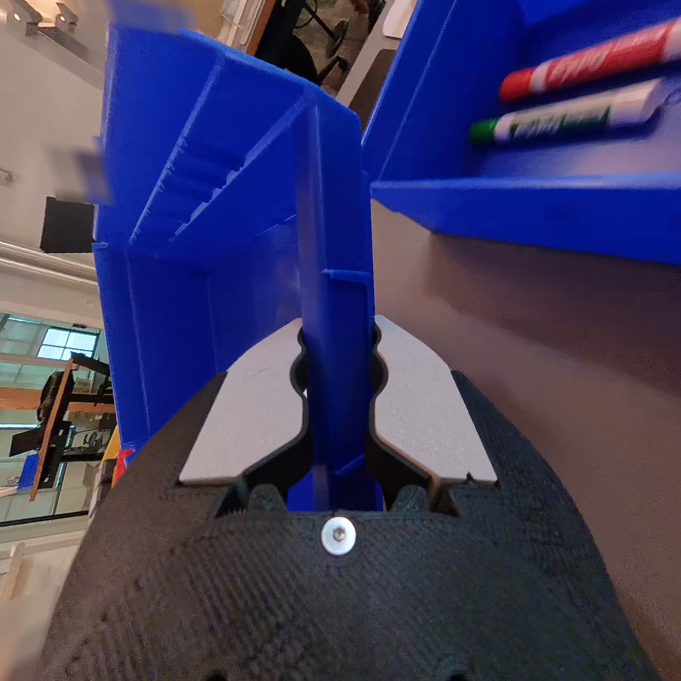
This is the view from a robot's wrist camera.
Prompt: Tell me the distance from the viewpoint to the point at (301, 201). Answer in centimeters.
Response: Approximately 10.8 cm

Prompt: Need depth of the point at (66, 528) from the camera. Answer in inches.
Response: Approximately 146.3 in

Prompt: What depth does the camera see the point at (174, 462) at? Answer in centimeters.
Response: Approximately 6.6 cm

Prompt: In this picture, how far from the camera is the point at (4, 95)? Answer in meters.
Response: Approximately 2.944 m

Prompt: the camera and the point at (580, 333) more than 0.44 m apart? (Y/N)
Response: N

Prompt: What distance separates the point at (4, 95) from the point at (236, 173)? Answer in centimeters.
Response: Approximately 503.9 cm

